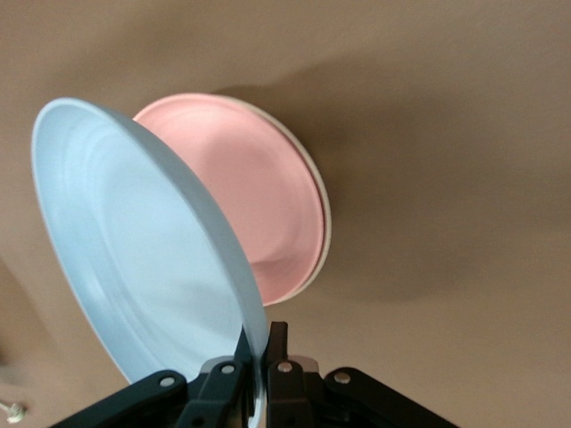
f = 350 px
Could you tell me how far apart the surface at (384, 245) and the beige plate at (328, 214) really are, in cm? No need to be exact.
roughly 6 cm
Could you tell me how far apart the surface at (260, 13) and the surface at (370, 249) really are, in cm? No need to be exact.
roughly 20 cm
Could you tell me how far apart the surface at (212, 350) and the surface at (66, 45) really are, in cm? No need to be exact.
roughly 32 cm
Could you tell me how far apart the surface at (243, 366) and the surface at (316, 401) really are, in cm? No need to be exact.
roughly 3 cm
